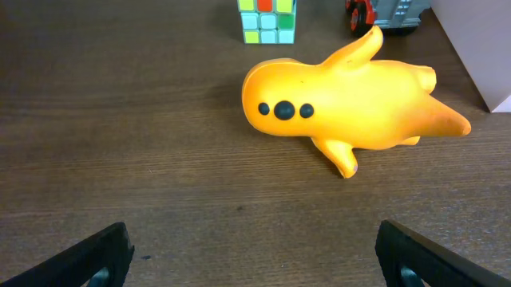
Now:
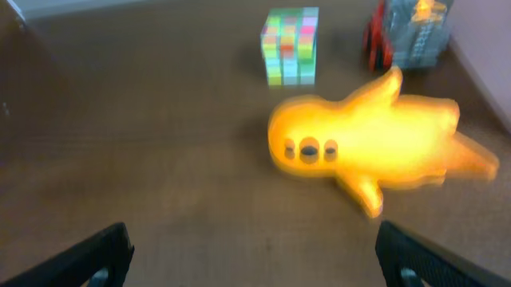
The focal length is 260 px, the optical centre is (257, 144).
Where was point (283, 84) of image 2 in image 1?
[260, 41]
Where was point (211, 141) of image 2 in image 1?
[182, 101]
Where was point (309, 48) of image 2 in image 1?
[289, 2]
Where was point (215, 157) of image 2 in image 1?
[186, 118]
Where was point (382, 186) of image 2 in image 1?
[356, 148]
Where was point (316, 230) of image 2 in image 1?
[290, 192]
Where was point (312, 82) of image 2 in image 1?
[291, 41]
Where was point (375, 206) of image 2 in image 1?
[350, 168]
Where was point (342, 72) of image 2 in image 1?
[323, 31]
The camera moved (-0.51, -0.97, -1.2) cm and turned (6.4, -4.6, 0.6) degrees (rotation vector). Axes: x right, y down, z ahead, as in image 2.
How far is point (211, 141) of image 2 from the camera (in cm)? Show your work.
Match in image 1: (182, 101)
Lens distortion: small
With the camera's turn undone = (182, 101) rotated by (-6.4, 4.6, -0.6) degrees = (205, 132)
Parallax in y = 132 − 141 = -9 px, too small to triangulate
Depth ≈ 27.9 cm
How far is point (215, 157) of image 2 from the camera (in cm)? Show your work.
Match in image 1: (186, 118)
Lens distortion: small
With the camera's turn undone = (186, 118) rotated by (-6.4, 4.6, -0.6) degrees = (208, 148)
Parallax in y = 148 − 157 = -9 px, too small to triangulate
Depth ≈ 26.5 cm
